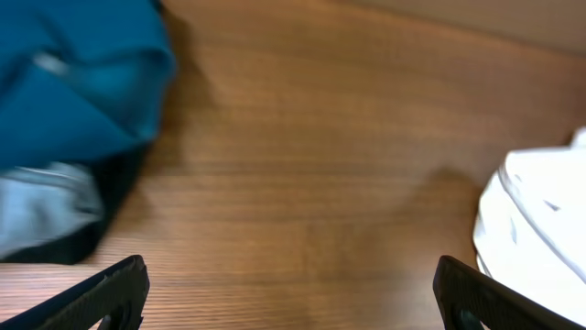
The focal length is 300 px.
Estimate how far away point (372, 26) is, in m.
0.379
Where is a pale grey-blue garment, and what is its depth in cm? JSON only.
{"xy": [49, 198], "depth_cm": 16.3}
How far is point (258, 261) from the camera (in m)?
0.250
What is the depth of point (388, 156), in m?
0.320
